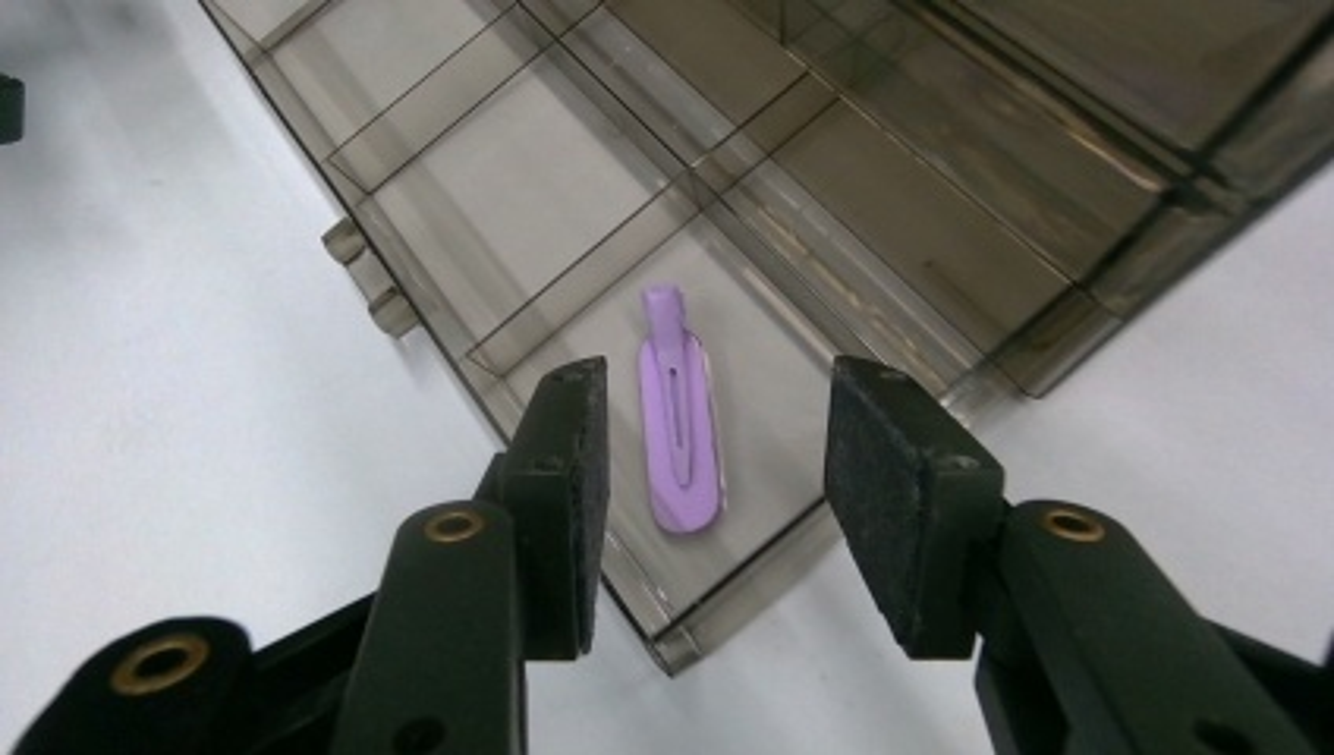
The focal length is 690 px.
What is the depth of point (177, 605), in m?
0.164
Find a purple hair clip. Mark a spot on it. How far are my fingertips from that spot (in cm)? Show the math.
Where the fingertips would meet: at (719, 416), depth ~ 11.2 cm
Purple hair clip: at (681, 413), depth ~ 14.9 cm
Forward = object depth - fingertip depth = 14.9 - 11.2 = 3.7 cm
Right of the fingertips ~ -0.6 cm
Down from the fingertips ~ 0.1 cm
Distance = sqrt(forward**2 + right**2 + down**2) = sqrt(3.7**2 + (-0.6)**2 + 0.1**2) = 3.7 cm
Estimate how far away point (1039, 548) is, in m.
0.065
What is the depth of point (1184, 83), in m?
0.073
